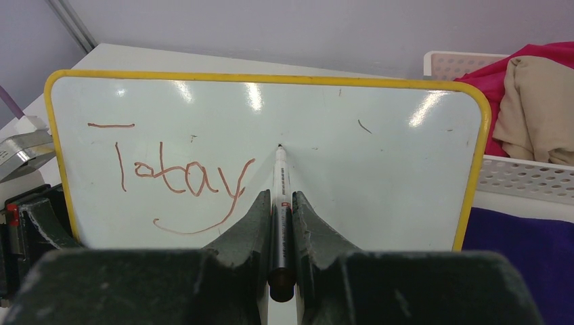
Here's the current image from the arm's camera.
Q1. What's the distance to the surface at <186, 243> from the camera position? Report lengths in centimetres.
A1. 26.8 cm

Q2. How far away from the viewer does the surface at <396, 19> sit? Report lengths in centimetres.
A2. 49.3 cm

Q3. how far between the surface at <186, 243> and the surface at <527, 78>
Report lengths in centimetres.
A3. 44.5 cm

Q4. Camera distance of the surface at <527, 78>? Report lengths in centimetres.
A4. 36.4 cm

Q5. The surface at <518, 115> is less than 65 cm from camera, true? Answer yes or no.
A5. yes

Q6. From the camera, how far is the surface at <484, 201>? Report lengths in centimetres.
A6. 39.0 cm

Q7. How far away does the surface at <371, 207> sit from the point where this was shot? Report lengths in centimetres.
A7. 22.3 cm

